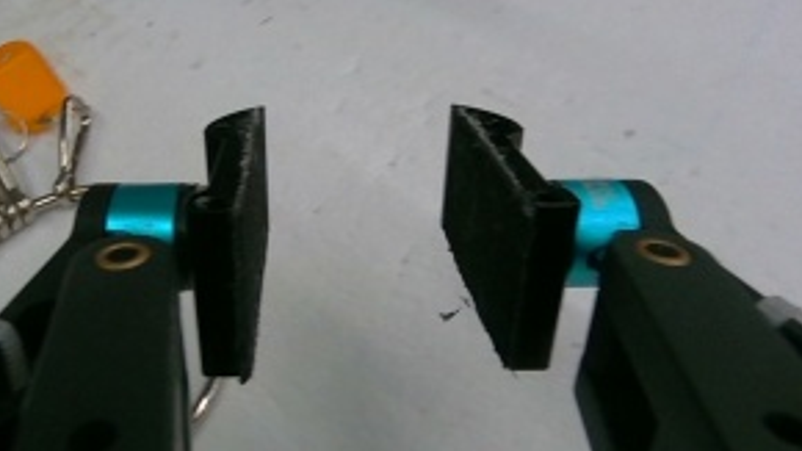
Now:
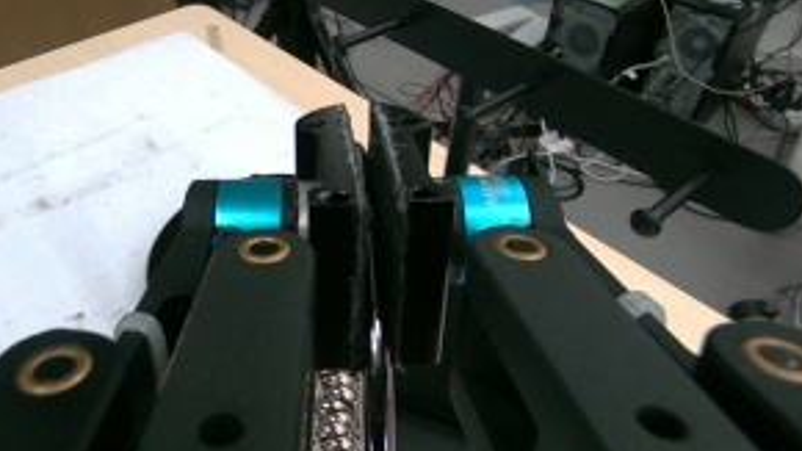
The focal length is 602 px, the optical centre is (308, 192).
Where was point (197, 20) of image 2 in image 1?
out of view
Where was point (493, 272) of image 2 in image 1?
on the gripper
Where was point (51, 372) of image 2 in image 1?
on the gripper
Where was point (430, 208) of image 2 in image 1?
on the gripper
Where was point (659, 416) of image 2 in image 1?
on the gripper
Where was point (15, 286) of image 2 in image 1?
out of view
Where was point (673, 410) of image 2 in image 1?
on the gripper
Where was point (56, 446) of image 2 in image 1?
on the gripper
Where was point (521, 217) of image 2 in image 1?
on the gripper
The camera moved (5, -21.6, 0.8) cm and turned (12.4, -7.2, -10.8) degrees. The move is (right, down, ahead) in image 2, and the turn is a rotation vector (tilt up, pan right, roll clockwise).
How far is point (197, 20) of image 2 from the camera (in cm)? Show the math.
Same point in image 1: out of view, so can't triangulate
Depth by eye: about 71.2 cm
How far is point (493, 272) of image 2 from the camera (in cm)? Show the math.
Same point in image 1: it moves with the camera, so can't triangulate
Depth by eye: about 7.2 cm
